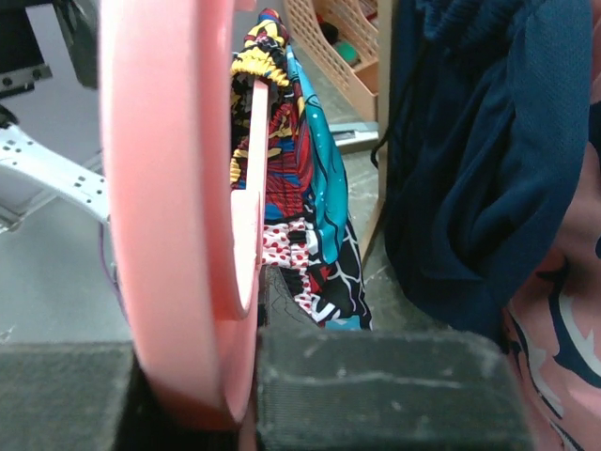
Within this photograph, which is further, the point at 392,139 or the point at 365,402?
the point at 392,139

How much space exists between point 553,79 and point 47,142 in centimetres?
81.4

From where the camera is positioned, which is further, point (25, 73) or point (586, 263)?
point (586, 263)

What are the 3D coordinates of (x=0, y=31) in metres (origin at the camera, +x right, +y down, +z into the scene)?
(-0.191, -0.124, 0.243)

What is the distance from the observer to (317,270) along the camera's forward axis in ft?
0.672

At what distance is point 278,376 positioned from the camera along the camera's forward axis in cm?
3.2

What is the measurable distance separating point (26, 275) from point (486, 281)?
747mm

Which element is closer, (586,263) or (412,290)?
(586,263)

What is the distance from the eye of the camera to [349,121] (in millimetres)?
733

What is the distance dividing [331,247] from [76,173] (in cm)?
46.4

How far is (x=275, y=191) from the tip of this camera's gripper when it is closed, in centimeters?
6.3

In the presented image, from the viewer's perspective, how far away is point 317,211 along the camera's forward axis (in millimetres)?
210

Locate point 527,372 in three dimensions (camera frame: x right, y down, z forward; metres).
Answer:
(0.228, 0.148, 0.426)

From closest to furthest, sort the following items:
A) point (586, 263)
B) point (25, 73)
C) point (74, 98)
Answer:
point (25, 73) → point (586, 263) → point (74, 98)

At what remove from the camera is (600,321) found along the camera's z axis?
277 millimetres

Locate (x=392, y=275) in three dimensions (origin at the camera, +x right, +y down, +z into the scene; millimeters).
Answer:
(132, 72, 599)

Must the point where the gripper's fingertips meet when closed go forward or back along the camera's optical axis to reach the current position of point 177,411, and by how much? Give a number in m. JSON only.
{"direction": "back", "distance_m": 0.104}

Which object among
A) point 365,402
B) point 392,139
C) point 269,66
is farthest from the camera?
point 392,139

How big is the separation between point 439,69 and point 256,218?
0.961ft

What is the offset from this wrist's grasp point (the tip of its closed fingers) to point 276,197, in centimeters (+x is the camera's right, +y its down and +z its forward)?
(0.5, -3.2, 5.2)

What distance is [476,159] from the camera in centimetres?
23.9

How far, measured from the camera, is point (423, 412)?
0.102ft

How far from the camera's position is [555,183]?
0.193 meters

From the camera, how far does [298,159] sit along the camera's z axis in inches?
8.01

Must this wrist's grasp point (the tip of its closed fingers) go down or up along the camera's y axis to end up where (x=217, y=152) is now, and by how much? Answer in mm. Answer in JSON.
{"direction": "up", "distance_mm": 26}

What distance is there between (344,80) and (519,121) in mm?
551

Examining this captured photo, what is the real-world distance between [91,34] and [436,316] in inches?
16.64
